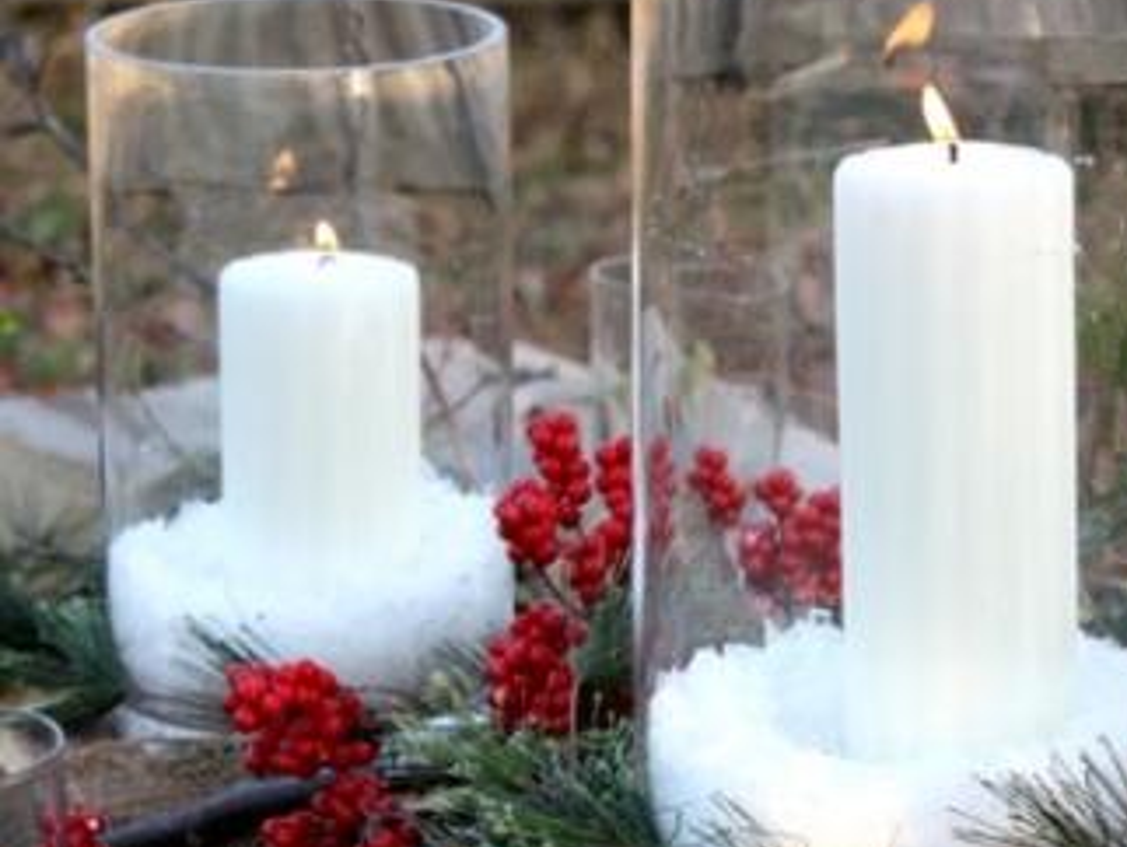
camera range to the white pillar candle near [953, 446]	152 centimetres
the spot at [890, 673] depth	154 centimetres
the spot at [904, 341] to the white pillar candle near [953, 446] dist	4 centimetres
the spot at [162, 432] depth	191 centimetres
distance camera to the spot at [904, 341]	151 centimetres
